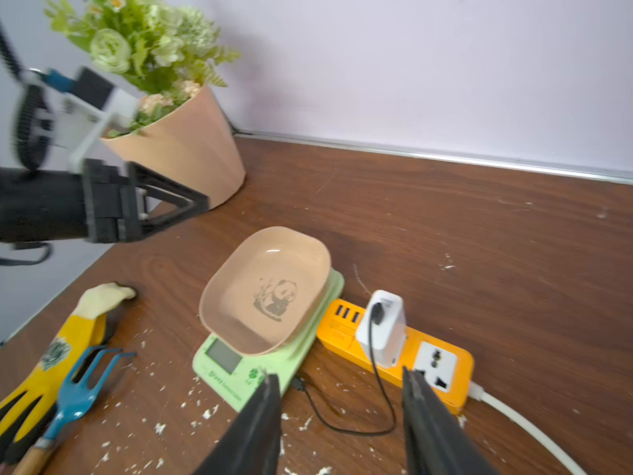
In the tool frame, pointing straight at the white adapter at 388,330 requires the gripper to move down.
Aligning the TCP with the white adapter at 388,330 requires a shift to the right.
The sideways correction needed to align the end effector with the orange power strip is 0.9 centimeters to the right.
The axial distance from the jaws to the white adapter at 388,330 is 11.2 centimeters.
